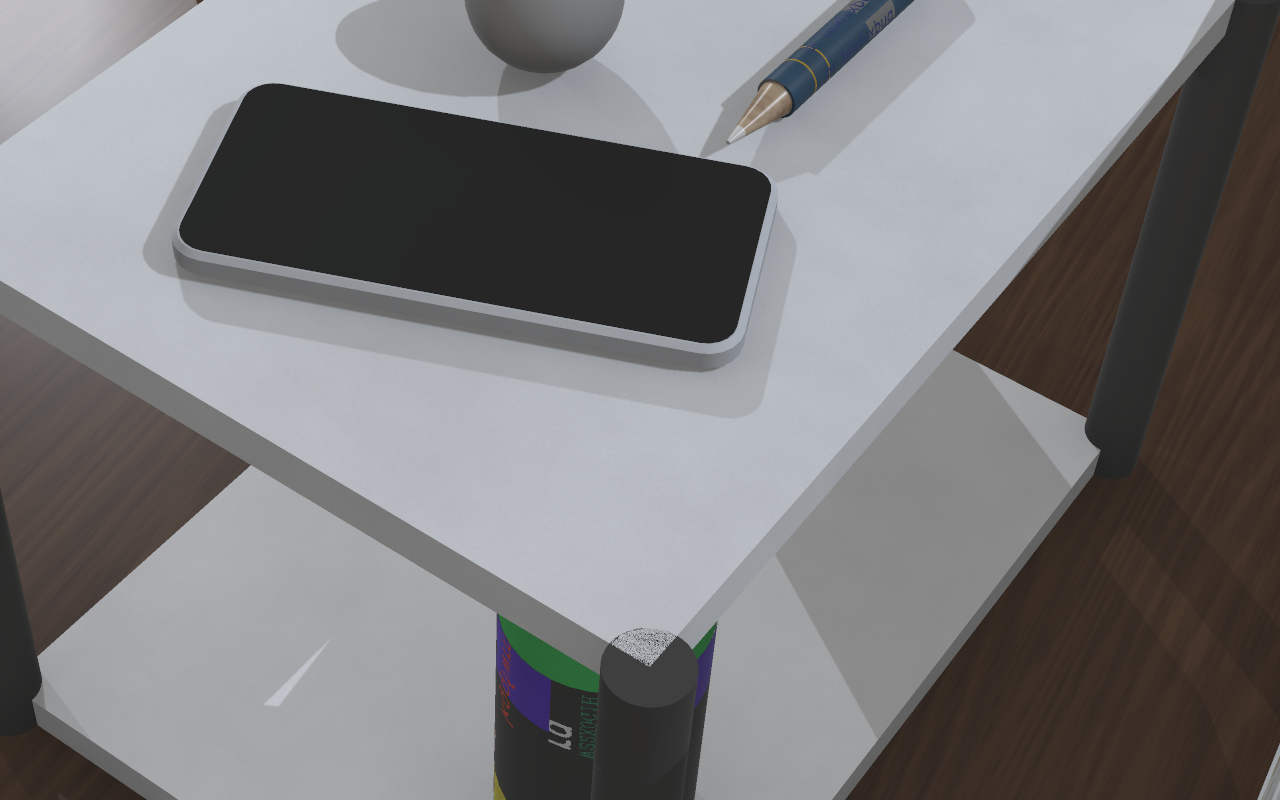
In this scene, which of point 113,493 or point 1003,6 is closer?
point 1003,6

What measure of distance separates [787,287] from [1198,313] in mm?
349

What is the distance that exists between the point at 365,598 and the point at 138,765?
92 mm

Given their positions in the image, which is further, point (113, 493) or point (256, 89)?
point (113, 493)

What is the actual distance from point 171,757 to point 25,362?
190mm

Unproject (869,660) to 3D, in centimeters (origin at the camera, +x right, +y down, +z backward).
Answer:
(7.3, 8.3, -75.2)

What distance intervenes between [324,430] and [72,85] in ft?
1.461

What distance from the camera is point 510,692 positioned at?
632mm

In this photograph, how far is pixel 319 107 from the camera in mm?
610

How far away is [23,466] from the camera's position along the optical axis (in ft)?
2.640

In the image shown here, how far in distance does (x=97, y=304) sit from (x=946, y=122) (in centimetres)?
22.9

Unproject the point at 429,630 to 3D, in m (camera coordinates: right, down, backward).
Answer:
(-0.067, 0.073, -0.751)

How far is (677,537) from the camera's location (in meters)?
0.529

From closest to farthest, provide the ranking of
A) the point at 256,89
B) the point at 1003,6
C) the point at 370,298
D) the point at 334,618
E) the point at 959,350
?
the point at 370,298
the point at 256,89
the point at 1003,6
the point at 334,618
the point at 959,350

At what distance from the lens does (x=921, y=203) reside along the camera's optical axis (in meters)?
0.610

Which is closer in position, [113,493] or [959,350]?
[113,493]

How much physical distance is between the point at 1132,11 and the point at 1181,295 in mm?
126

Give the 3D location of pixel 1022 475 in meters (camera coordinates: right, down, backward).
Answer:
(0.131, 0.026, -0.810)

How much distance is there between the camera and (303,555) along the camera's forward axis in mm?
768

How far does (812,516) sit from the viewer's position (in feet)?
2.598

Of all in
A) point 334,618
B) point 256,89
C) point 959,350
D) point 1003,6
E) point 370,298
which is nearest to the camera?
point 370,298

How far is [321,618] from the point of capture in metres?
0.751

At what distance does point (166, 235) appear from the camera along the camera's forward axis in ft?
1.924
